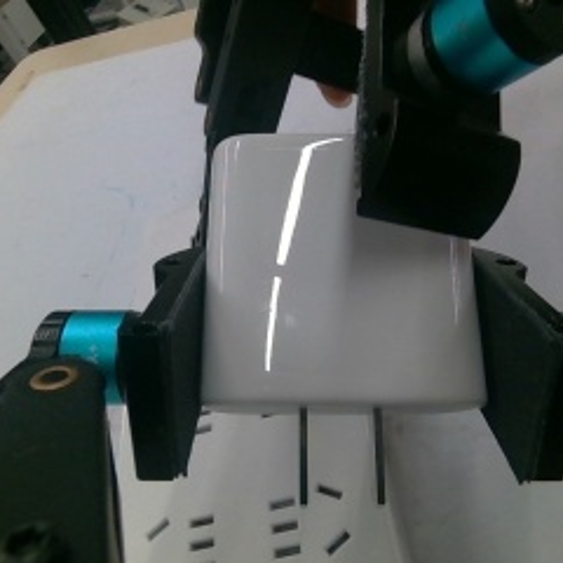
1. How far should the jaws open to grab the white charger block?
49 mm
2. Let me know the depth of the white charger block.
91 mm
